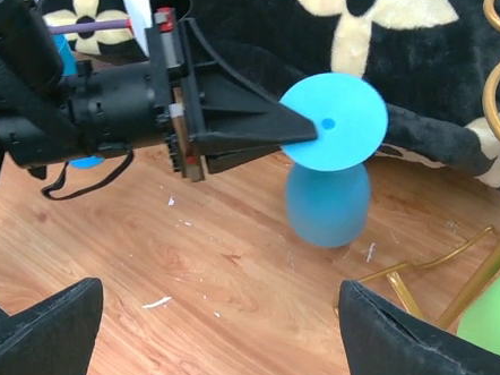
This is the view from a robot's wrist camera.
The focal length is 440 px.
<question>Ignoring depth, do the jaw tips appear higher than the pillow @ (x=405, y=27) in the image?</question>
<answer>no</answer>
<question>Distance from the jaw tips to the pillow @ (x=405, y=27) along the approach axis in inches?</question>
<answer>12.2</answer>
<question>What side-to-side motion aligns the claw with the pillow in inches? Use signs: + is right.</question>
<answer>6.1</answer>
